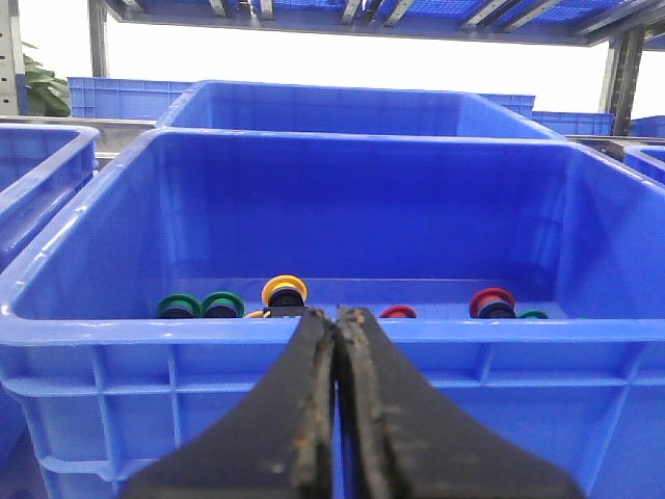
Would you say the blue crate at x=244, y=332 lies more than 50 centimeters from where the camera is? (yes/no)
no

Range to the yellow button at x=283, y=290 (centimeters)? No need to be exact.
42

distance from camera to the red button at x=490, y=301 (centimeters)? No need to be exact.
43

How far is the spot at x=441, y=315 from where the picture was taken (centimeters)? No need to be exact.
50

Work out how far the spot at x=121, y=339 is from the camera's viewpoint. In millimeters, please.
196

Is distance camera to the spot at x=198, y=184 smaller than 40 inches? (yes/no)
yes

